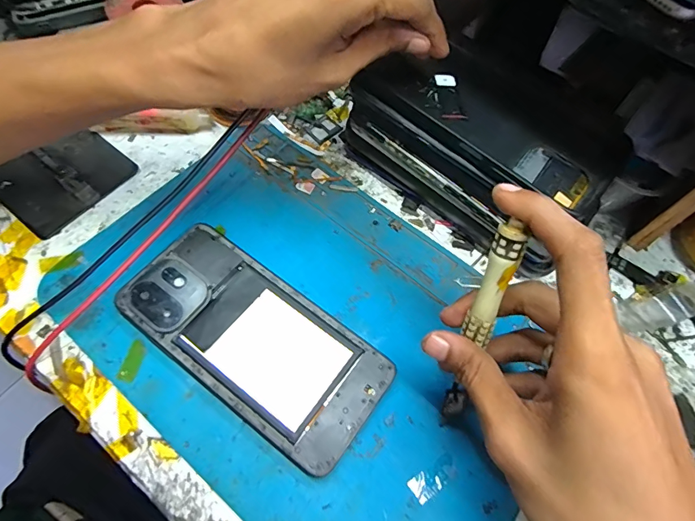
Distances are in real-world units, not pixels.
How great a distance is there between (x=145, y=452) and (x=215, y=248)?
0.402ft

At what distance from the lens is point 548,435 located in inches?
6.11

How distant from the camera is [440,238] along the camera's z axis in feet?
0.979

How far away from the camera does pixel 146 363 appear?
24.7 cm

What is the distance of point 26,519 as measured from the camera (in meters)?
0.417

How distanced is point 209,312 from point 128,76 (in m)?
0.132

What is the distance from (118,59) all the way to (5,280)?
169 millimetres

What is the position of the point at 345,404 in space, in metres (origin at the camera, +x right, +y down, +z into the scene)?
(-0.001, 0.080, 0.236)

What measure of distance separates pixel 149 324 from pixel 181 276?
0.033 meters

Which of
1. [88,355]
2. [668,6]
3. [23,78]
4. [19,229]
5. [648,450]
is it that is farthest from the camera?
[19,229]

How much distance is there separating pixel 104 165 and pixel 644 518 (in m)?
0.352

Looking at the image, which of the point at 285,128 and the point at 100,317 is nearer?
the point at 100,317

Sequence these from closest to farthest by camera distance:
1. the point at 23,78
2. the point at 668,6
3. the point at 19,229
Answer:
the point at 668,6 → the point at 23,78 → the point at 19,229

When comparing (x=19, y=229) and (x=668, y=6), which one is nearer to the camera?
(x=668, y=6)

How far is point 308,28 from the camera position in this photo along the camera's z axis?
0.607 feet

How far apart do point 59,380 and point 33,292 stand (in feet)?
0.201

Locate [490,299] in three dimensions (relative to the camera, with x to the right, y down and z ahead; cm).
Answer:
(6.4, 1.7, 19.0)

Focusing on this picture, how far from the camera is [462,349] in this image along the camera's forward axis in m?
0.194

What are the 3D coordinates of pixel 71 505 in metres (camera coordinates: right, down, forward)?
(-0.281, 0.249, 0.433)

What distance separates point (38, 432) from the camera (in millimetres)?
523

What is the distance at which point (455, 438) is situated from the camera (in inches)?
9.43

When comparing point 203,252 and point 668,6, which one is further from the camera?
point 203,252

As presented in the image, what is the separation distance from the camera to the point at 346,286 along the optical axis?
27.7 cm
